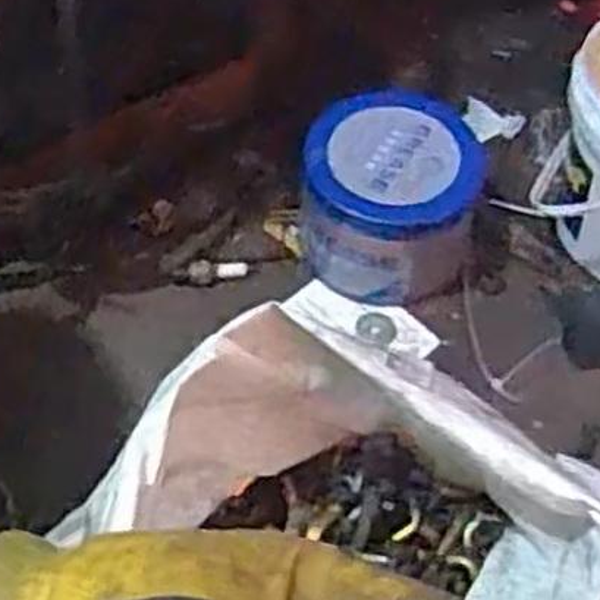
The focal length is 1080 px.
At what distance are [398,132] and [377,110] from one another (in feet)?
0.07

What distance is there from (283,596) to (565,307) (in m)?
0.56

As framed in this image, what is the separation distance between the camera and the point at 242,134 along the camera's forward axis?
83.7 cm

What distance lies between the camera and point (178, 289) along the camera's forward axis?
77.4 centimetres

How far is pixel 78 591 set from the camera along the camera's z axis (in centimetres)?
23.6

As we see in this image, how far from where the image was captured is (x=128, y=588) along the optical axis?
23.5 centimetres

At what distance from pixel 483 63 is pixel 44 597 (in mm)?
776

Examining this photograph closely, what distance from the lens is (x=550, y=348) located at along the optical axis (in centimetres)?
75.9

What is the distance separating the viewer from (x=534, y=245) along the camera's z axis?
2.587 feet

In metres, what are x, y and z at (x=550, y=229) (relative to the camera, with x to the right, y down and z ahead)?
(0.184, -0.052, 0.783)

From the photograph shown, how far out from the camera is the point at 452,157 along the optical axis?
0.74m

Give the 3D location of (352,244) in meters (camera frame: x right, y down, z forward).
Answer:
(0.036, -0.038, 0.734)

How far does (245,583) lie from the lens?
9.68 inches

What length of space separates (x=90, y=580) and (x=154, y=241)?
567 millimetres

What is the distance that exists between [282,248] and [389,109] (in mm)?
133

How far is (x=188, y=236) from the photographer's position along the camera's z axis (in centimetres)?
81.2

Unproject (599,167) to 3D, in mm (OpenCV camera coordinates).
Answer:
(200, -88, 709)
